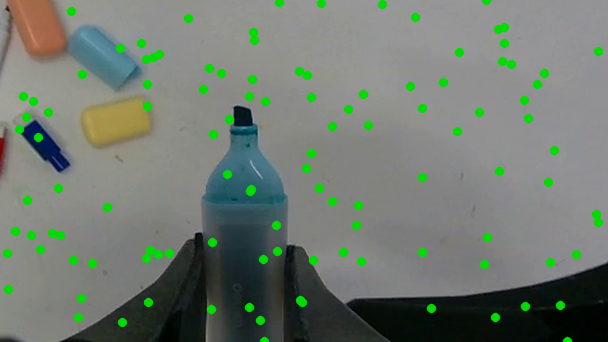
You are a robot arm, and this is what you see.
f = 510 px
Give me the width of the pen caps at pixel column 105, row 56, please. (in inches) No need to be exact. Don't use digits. One inch.
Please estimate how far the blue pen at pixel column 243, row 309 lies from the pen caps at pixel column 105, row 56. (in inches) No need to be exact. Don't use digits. Ten inches.
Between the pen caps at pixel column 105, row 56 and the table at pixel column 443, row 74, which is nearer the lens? The pen caps.
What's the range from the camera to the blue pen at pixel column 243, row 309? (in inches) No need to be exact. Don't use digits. Four inches.
